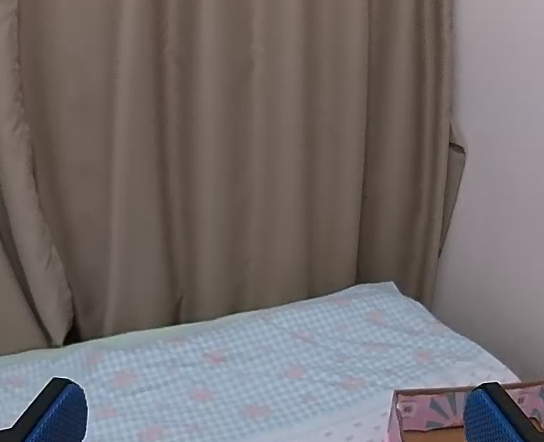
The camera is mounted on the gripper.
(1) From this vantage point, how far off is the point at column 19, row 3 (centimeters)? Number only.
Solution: 79.9
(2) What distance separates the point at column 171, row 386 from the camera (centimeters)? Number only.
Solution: 83.3
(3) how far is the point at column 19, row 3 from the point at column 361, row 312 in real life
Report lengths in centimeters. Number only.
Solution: 108.8
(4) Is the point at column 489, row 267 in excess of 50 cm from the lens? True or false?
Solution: True
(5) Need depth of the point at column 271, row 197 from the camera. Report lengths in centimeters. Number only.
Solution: 111.7
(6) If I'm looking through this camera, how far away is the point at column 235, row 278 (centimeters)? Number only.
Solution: 118.0
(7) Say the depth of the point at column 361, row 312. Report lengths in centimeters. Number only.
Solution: 104.6
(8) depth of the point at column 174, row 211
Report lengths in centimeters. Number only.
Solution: 108.3
